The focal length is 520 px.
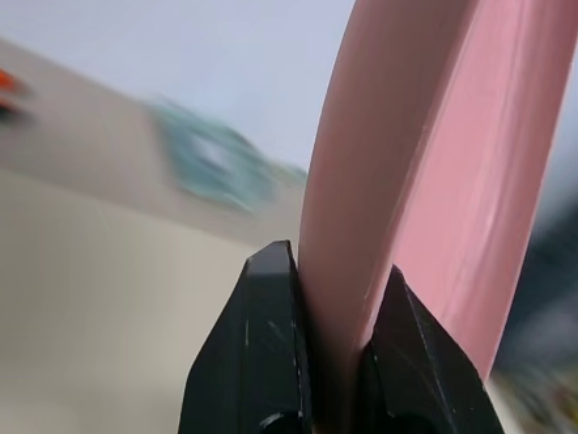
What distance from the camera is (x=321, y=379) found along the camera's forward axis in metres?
0.070

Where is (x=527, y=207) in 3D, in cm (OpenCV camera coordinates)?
(10.0, -0.4, 22.1)

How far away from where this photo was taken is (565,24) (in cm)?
19.3

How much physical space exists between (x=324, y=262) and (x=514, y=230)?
176 millimetres

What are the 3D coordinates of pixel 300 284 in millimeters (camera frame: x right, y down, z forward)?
(2, 10, 76)

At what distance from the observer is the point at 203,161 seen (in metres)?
0.589

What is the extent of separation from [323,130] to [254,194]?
0.534 meters

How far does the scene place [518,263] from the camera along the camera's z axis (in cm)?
22.3

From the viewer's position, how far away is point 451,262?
21.4cm

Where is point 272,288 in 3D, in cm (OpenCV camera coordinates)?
(-0.2, 1.0, 7.2)

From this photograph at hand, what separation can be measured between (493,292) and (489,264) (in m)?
0.012

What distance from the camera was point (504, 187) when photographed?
8.57 inches

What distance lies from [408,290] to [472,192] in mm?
150

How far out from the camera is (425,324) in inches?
2.67

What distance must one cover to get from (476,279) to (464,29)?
0.179 metres

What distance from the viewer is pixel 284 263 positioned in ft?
0.259

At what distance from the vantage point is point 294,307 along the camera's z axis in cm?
6.9

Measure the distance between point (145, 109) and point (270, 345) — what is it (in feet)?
1.979
